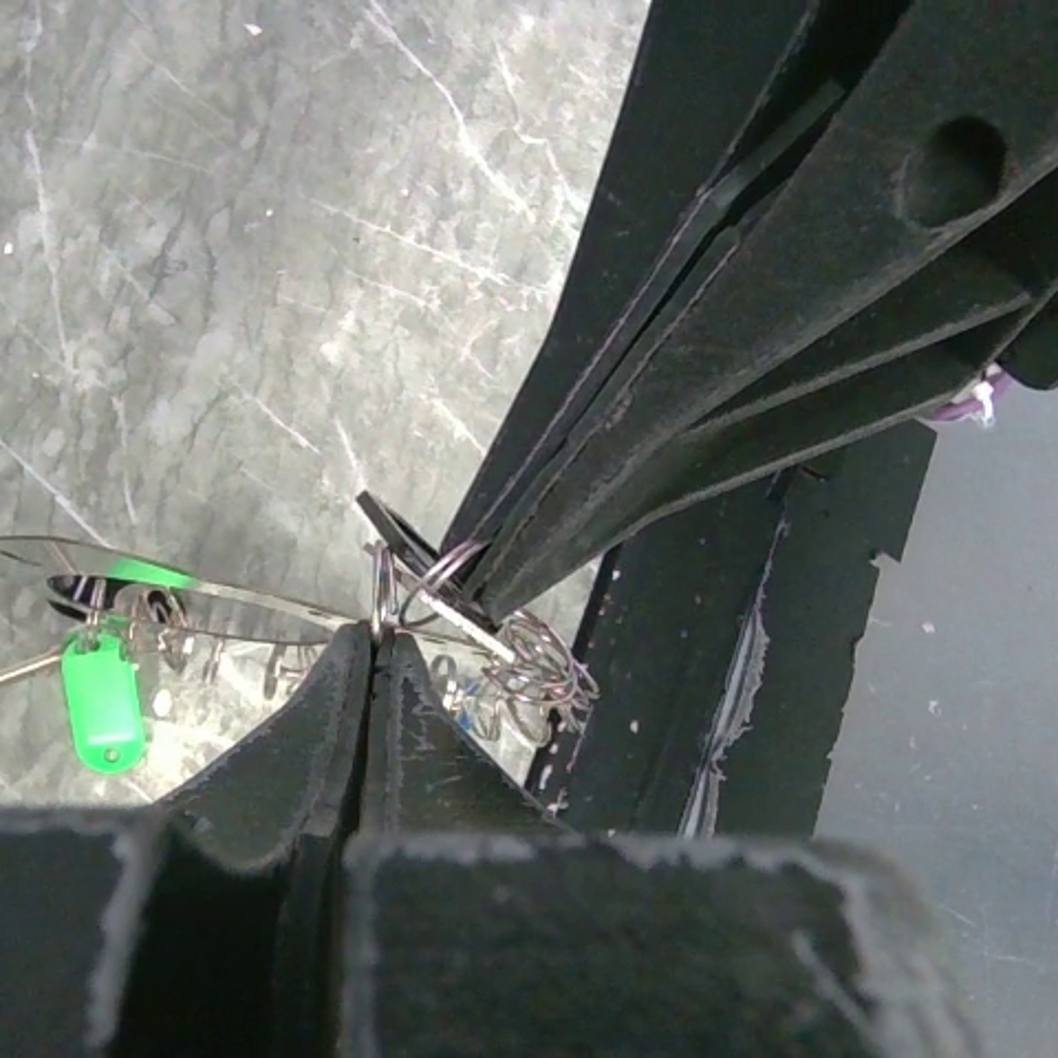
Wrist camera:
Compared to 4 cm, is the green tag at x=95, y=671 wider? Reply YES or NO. NO
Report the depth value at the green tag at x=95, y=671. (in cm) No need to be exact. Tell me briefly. The green tag at x=95, y=671 lies at roughly 31 cm from the camera.
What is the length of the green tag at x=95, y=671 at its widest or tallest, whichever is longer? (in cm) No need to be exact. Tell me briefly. The estimate for the length of the green tag at x=95, y=671 is 4 cm.
